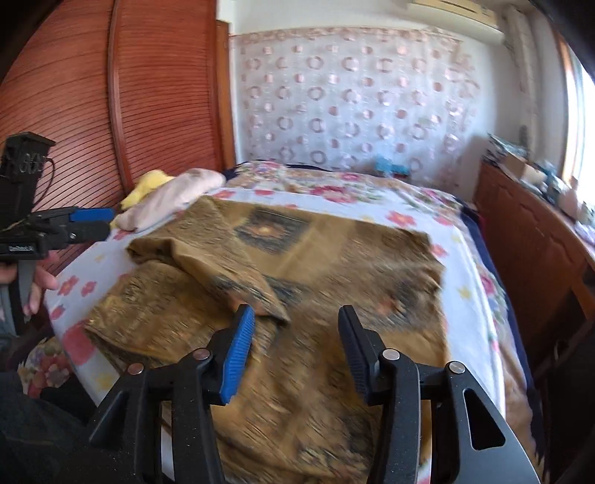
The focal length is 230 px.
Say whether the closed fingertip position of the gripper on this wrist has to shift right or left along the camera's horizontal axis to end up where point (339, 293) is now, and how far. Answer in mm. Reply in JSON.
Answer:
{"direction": "right", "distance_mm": 38}

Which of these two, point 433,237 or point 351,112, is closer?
point 433,237

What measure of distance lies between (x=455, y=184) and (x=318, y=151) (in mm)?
1299

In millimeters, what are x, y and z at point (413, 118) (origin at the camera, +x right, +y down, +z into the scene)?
(974, -1123, 1473)

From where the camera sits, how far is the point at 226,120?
6.166 ft

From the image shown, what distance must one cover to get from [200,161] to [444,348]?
54.99 inches

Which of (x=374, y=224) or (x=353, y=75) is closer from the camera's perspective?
(x=374, y=224)

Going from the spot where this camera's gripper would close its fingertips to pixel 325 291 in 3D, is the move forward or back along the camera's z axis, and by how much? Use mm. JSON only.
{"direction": "forward", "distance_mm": 75}

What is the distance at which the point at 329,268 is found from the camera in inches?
9.05

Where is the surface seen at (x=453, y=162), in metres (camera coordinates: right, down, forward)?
(1.349, -0.782, 1.510)

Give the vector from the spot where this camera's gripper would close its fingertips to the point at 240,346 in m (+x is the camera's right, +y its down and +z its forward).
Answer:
(-0.024, 0.002, -0.042)

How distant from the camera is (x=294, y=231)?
11.44 inches

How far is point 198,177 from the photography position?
474mm

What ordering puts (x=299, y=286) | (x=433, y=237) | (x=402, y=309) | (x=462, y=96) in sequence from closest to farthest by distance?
(x=402, y=309)
(x=299, y=286)
(x=433, y=237)
(x=462, y=96)

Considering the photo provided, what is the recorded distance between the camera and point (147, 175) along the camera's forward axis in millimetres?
613

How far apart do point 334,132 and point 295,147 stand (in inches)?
16.06

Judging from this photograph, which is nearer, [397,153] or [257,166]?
[257,166]

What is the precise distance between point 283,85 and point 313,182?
4.042 feet

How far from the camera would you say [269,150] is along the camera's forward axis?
2.102 meters

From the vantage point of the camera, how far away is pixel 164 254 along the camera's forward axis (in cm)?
23.9

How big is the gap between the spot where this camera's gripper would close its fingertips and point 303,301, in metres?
0.064

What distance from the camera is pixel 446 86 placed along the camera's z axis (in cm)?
117.6

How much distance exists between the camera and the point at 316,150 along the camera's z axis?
6.391 ft

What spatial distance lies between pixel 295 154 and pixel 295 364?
2.152 meters

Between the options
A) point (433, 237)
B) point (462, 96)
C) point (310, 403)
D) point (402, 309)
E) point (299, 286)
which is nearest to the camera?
point (310, 403)

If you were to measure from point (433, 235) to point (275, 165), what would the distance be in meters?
1.327

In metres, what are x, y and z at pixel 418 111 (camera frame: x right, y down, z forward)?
(1.006, -1.169, 1.425)
